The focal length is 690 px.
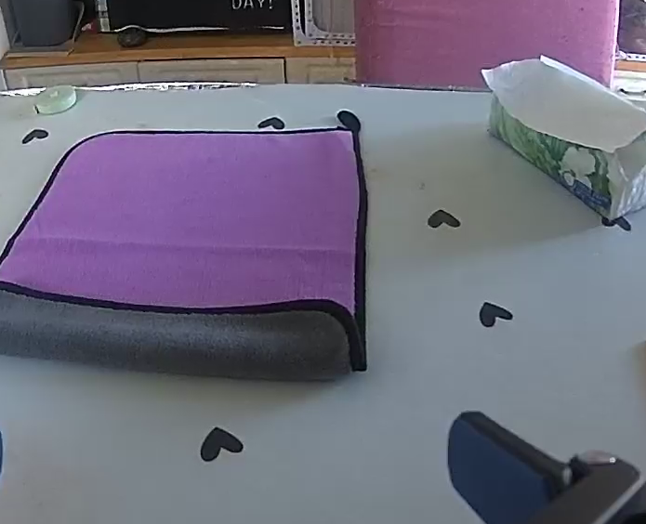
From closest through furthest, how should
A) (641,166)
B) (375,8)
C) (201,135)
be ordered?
(641,166)
(201,135)
(375,8)

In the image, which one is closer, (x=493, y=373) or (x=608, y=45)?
(x=493, y=373)

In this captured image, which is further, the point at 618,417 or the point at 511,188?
the point at 511,188

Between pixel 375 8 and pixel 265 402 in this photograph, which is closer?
pixel 265 402

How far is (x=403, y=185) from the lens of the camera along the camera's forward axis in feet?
2.00

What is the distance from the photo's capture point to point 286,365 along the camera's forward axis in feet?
1.41

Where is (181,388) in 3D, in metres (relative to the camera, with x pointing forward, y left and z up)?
(0.429, 0.089, -0.081)

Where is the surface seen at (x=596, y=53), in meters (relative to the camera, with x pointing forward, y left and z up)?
(1.827, -0.802, 0.588)

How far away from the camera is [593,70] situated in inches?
72.94

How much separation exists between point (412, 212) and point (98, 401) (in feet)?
0.98

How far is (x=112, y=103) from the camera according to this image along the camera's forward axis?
73.9cm

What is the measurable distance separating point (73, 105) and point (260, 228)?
0.34 metres

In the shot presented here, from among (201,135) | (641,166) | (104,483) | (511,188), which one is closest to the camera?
(104,483)

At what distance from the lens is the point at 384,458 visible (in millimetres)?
390

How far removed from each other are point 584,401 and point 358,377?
149 mm

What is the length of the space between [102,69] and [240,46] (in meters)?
0.47

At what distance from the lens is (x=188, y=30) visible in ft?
7.01

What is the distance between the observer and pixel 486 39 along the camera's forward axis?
1795mm

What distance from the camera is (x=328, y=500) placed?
14.51 inches

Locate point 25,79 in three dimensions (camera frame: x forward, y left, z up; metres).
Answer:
(2.175, 1.016, 0.635)

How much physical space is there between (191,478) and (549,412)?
0.22m

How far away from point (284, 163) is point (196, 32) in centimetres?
170.3

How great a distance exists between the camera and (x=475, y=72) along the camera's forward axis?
184.4 centimetres
